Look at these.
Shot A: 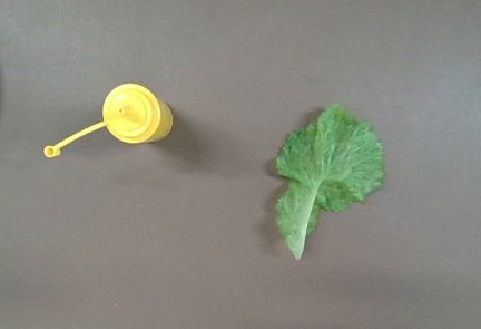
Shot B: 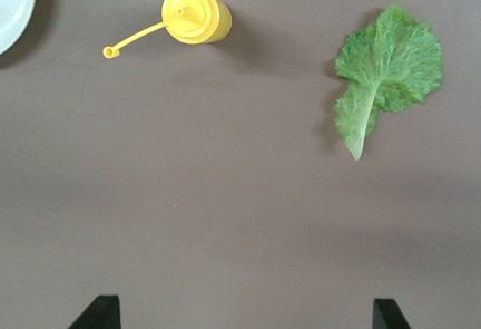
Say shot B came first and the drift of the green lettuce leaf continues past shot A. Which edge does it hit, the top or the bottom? the bottom
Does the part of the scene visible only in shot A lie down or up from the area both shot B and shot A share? up
